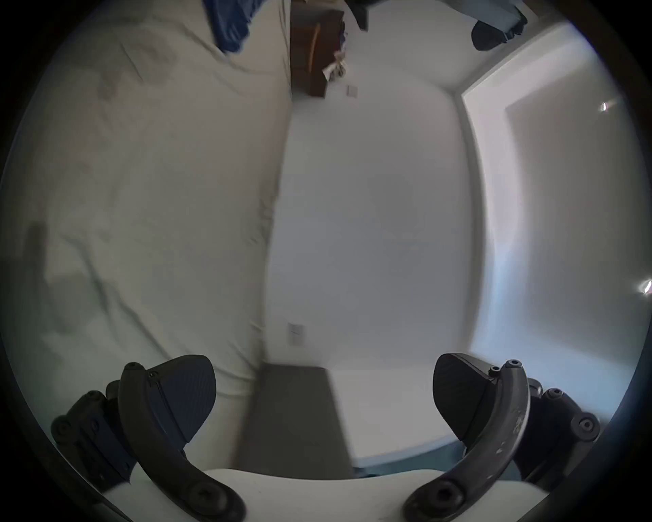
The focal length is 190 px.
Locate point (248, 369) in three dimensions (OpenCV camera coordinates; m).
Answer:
(-0.500, 0.692, 1.053)

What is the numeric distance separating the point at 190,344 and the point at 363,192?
1408mm

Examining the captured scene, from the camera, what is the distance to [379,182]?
141.4 centimetres

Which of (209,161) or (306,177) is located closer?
(209,161)

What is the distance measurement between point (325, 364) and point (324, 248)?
0.901 metres

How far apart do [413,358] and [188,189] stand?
186.6 cm

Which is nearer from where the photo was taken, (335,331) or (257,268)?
(257,268)

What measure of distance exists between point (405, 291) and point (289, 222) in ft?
3.422

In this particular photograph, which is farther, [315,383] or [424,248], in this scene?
[424,248]

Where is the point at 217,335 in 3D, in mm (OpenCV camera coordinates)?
(-387, 264, 585)

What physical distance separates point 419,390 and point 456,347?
61.2 centimetres

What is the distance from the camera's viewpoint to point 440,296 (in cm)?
149.9

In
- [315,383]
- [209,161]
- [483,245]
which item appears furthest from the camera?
[483,245]

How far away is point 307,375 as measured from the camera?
1.222 m

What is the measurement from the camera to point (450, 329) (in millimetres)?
1520

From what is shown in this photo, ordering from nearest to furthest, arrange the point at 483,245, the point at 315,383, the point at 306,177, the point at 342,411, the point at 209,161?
the point at 209,161, the point at 342,411, the point at 315,383, the point at 306,177, the point at 483,245

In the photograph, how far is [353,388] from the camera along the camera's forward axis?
3.994ft

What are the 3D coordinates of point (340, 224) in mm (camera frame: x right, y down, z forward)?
(104, -271, 1382)

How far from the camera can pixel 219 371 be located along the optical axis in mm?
608

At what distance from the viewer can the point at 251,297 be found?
105.8cm

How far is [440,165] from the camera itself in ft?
4.899

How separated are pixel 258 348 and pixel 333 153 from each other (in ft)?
5.272

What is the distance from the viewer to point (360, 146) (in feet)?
4.548
